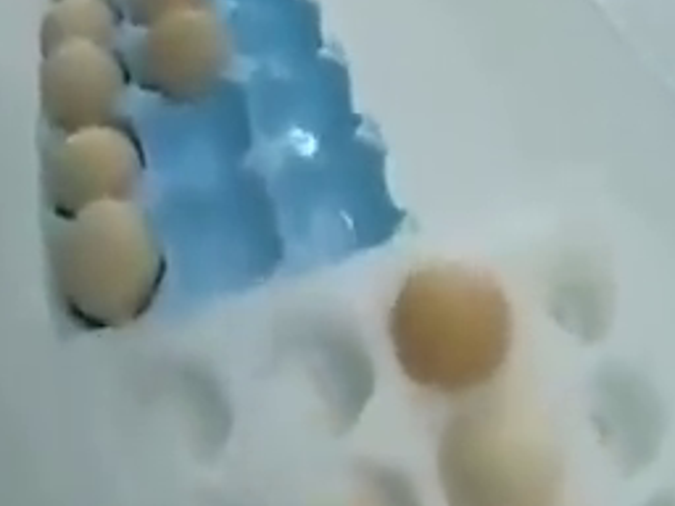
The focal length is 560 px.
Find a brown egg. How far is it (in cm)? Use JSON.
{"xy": [449, 320], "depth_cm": 17.6}
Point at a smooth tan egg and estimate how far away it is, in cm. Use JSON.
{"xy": [80, 83], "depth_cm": 20.5}
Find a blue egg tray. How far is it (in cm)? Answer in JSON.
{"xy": [262, 188], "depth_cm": 20.6}
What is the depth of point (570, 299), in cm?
20.1
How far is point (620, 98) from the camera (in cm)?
27.5
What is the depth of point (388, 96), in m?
0.26
